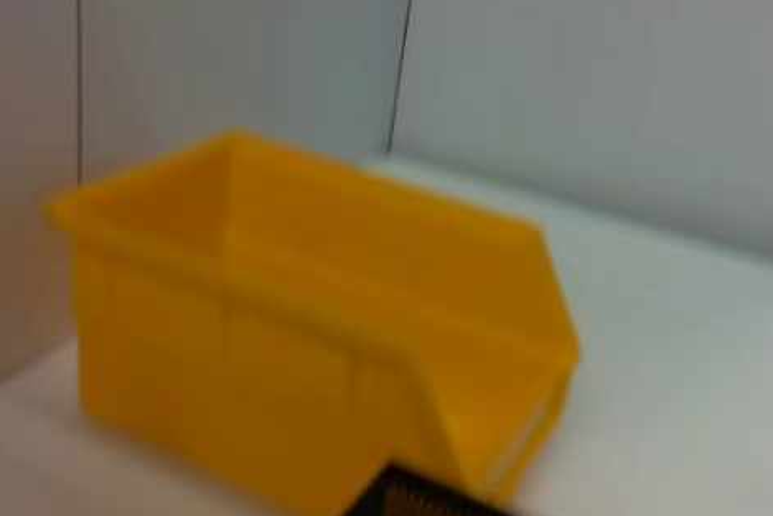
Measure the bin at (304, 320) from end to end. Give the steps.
Real size ≈ 23.8 cm
Edges: (73, 261), (556, 417)
Size in the image = sqrt((556 - 73)^2 + (417 - 261)^2) = 508 px
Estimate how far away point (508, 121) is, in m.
0.848
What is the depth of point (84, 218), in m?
0.431
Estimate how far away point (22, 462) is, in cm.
46.3
